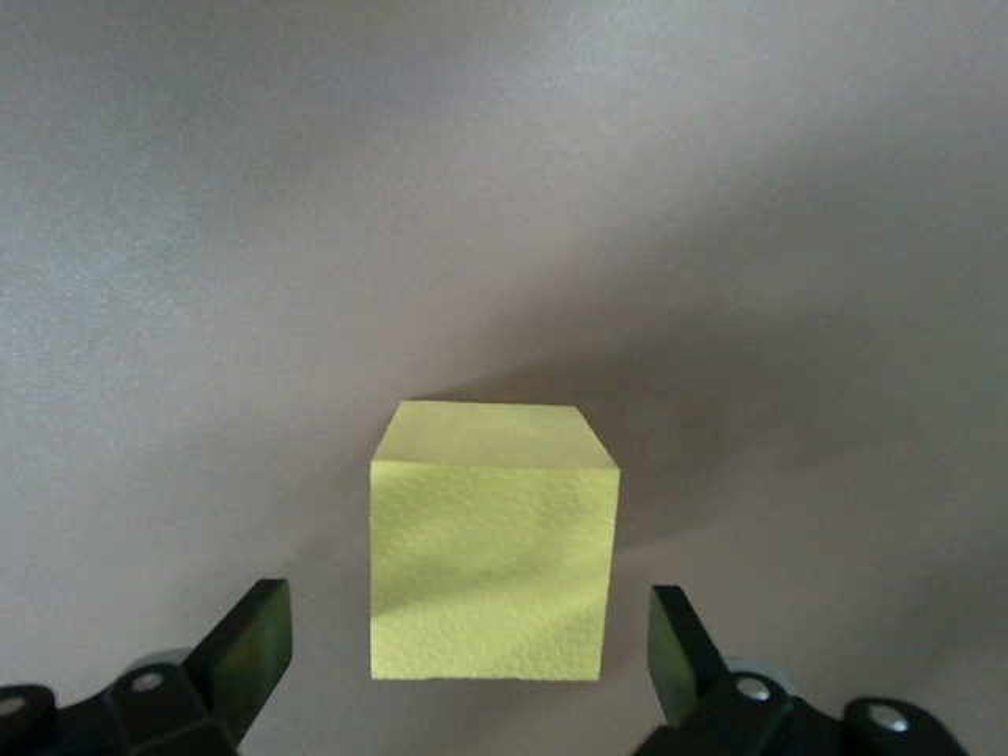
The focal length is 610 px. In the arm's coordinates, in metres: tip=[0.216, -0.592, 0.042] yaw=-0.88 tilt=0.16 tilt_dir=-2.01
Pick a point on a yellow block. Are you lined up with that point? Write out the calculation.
Yellow block: pixel (495, 495)
Spot straight below the gripper: (470, 615)
Offset right in the picture: about 0.008 m
Offset up in the picture: about 0.040 m
Picture right, in the arm's axes = (cos(yaw), sin(yaw)) = (cos(-0.88), sin(-0.88)) = (0.637, -0.771)
Picture up, in the arm's axes = (-sin(yaw), cos(yaw)) = (0.771, 0.637)
Move = offset right * picture right + offset up * picture up = 0.008 * (0.637, -0.771) + 0.040 * (0.771, 0.637) = (0.036, 0.019) m
Target = tip + move = (0.216, -0.592) + (0.036, 0.019) = (0.252, -0.573) m
Distance to move = sqrt(0.036^2 + 0.019^2) = 0.041 m
Lined up (within 0.02 m)? 0.041 >= 0.02, so no
